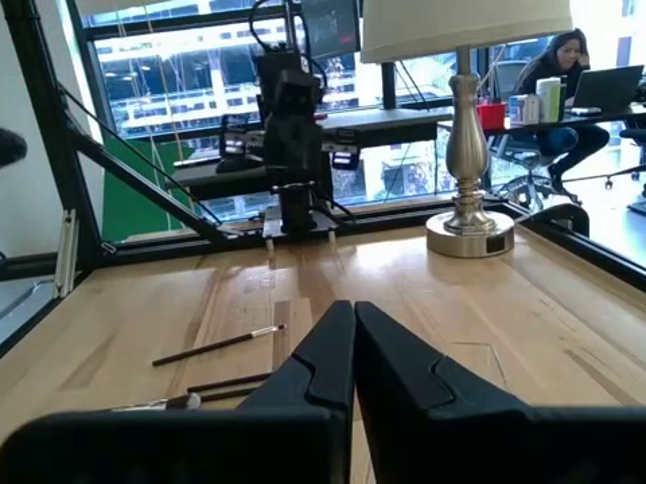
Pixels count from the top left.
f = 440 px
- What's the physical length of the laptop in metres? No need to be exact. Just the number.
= 0.3
